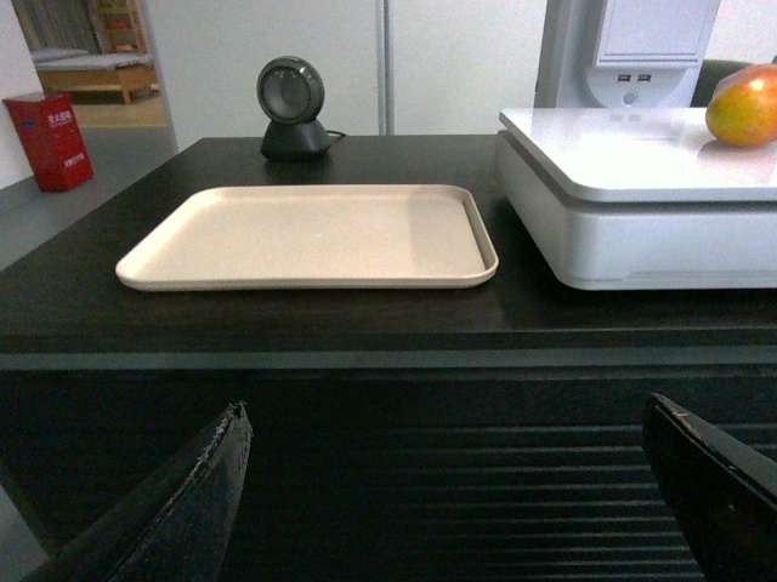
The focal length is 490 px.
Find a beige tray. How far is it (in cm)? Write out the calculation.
Pixel: (305, 234)
Edge pixels: (142, 239), (488, 235)
Size in the image = sqrt((488 - 142)**2 + (239 - 235)**2) = 346 px
True size ~ 30.6 cm
Distance = focal length * true size / size in the image = 490 * 30.6 / 346 = 43.3 cm
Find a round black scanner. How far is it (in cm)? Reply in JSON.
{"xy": [293, 108], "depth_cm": 67.9}
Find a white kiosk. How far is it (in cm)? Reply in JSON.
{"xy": [631, 50], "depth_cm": 55.2}
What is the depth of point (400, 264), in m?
0.409
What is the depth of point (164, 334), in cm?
33.3
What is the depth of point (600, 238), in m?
0.319
